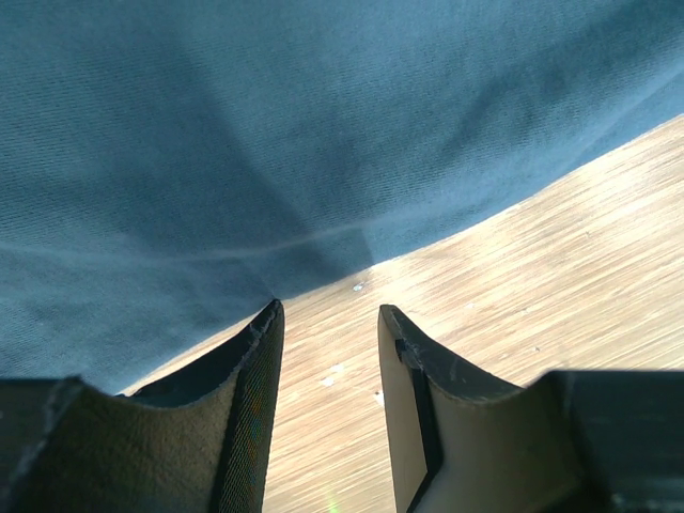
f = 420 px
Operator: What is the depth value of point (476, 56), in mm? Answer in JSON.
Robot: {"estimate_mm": 109}
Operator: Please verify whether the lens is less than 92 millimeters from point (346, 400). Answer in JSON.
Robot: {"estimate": false}
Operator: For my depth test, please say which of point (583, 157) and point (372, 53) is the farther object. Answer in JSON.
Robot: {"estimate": "point (583, 157)"}
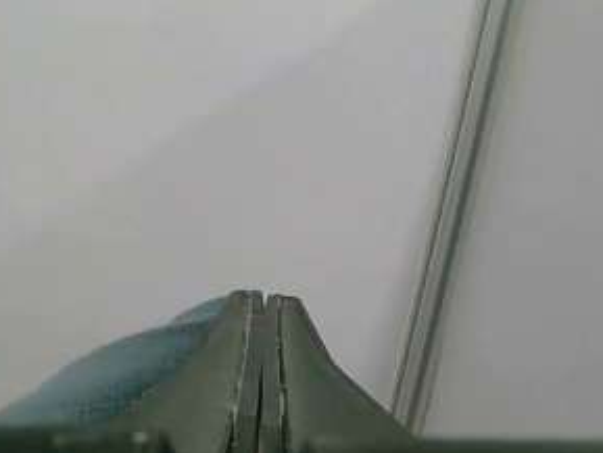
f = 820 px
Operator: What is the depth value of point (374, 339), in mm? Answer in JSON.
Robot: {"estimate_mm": 859}
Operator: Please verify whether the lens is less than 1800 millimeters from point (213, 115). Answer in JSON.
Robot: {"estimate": true}
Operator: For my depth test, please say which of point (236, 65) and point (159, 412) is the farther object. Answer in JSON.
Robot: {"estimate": "point (236, 65)"}
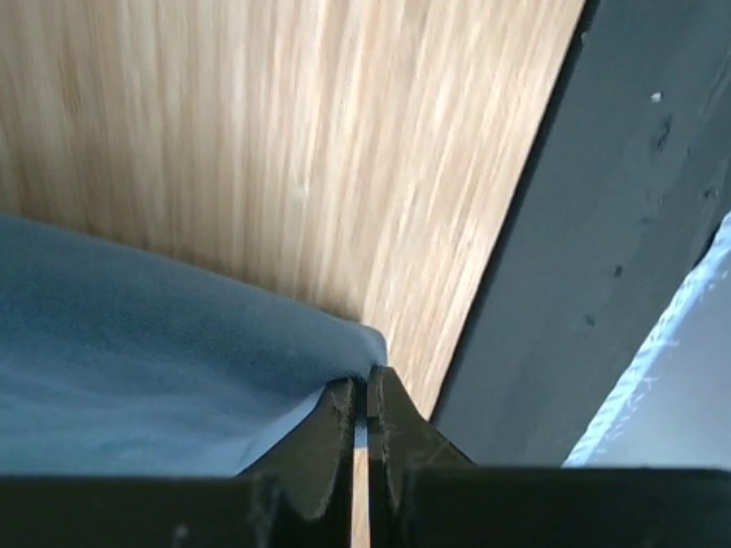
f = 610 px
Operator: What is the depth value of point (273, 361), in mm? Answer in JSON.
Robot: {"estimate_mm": 156}
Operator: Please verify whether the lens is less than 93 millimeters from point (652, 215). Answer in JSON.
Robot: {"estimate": false}
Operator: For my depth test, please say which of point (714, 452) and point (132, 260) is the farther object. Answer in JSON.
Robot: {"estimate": "point (714, 452)"}
